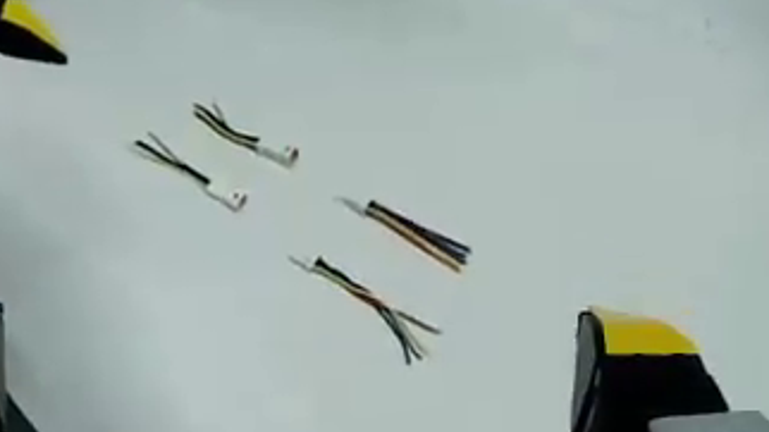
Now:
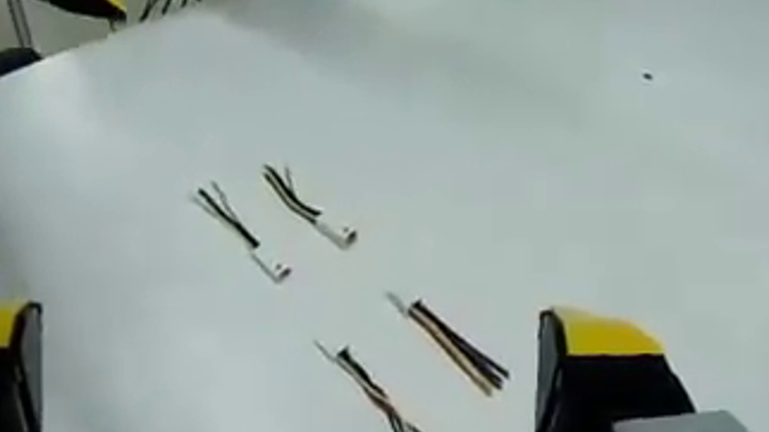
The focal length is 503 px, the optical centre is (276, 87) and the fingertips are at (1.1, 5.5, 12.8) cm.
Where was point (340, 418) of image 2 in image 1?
[324, 320]
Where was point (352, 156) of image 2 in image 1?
[274, 80]
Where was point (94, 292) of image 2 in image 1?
[61, 261]
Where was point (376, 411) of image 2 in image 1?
[363, 307]
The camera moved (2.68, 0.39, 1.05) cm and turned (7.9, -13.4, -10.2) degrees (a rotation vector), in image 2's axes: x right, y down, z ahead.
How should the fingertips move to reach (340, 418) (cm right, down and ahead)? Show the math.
Match in image 1: (324, 320)
Lens distortion: too large to triangulate
Depth by eye ≈ 19.7 cm
Right of the camera ≈ 3.0 cm
Down from the camera ≈ 15.5 cm
From the fingertips = (right, down, depth) - fingertips = (3.0, 15.5, 19.7) - (1.1, 5.5, 12.8) = (1.9, 10.0, 6.9) cm
Between the fingers? no
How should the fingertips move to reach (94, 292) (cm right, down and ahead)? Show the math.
Match in image 1: (61, 261)
Lens distortion: too large to triangulate
Depth by eye ≈ 27.3 cm
Right of the camera ≈ -11.0 cm
Down from the camera ≈ 12.4 cm
From the fingertips = (right, down, depth) - fingertips = (-11.0, 12.4, 27.3) - (1.1, 5.5, 12.8) = (-12.1, 6.9, 14.5) cm
Between the fingers? no
